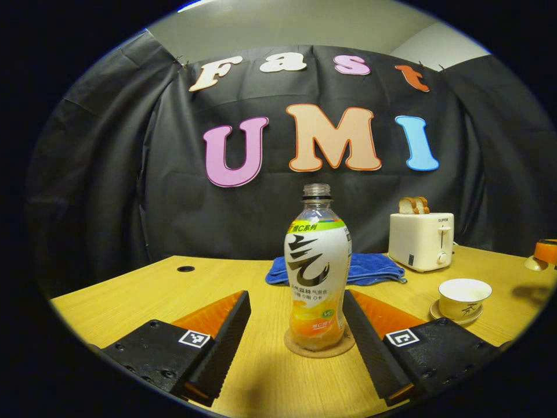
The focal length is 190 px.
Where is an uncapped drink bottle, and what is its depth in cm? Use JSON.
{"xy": [316, 272], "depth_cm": 15.2}
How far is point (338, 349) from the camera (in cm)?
16.2
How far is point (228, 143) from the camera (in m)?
0.70
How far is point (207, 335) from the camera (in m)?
0.07
